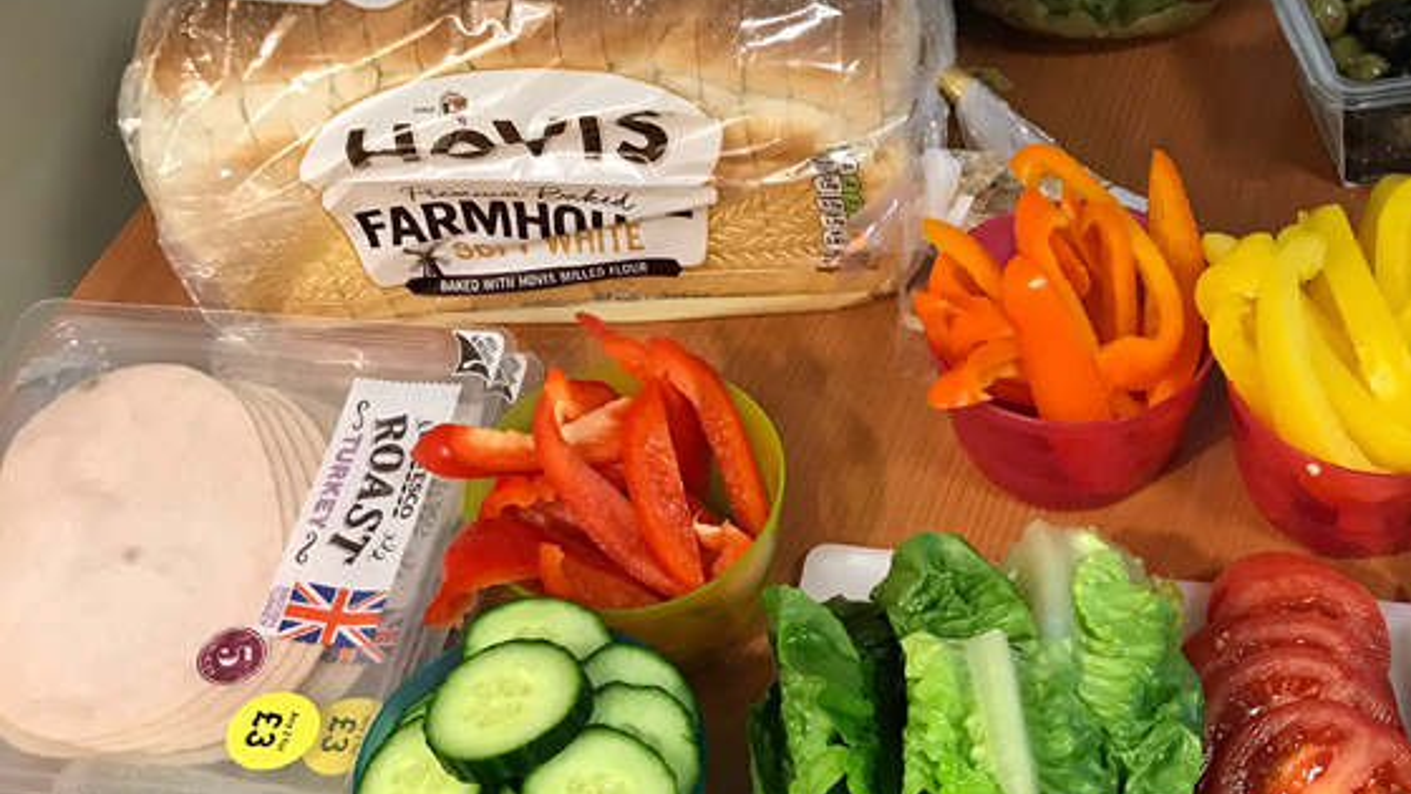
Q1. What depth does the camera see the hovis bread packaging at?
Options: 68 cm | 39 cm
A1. 68 cm

